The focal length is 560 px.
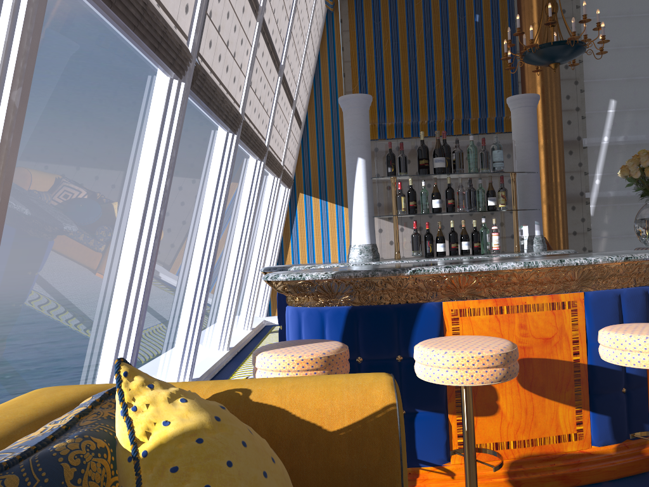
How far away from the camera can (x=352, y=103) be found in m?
3.79

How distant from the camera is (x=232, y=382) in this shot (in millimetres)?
1441

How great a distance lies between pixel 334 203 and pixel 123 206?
1552 cm

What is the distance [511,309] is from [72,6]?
81.4ft

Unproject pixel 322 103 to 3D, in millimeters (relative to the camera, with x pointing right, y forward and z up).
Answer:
(-235, 9191, 2393)

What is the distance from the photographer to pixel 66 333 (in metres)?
20.9

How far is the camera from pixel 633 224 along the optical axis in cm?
899

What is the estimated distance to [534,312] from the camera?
8.57 ft

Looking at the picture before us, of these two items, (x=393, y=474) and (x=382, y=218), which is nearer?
(x=393, y=474)

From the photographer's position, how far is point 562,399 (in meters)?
2.64

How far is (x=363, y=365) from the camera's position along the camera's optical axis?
2.56 meters

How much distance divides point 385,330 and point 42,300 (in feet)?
68.5

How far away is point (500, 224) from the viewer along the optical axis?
4.03 metres

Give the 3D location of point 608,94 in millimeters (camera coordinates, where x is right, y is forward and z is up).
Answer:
(4346, 8981, 2480)

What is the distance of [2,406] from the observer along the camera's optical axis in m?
1.26

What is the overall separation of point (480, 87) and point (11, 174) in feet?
27.4

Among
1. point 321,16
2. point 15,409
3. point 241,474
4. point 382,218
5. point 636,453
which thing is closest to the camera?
point 241,474

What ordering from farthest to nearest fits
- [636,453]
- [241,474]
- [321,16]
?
[321,16] → [636,453] → [241,474]

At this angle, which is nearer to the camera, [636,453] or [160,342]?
[636,453]

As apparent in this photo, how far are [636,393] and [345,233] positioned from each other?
6662mm

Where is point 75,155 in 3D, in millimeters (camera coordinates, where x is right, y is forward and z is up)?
(-9910, 21353, 3585)

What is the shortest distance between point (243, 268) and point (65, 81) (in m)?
19.2

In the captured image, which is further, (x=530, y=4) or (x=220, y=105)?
(x=530, y=4)
